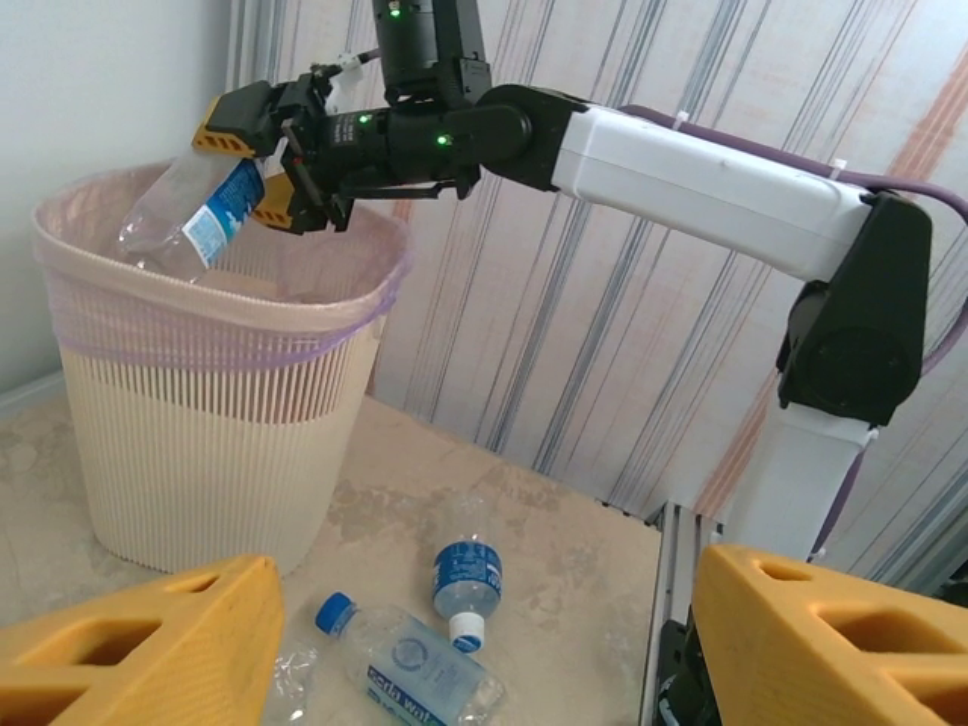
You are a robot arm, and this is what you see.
1. how much left or right till im lined up with the ribbed bin located at column 217, row 397
7.3 in left
2. how much left or right till im lined up with the white-capped bottle located at column 176, row 230
8.6 in left
3. Tell me how much farther the gripper must advance to line up with the ribbed bin located at column 217, row 397.
11.2 in
4. Along the approach direction, how far must the gripper still advance to reach the white-capped bottle located at column 176, row 230?
13.5 in
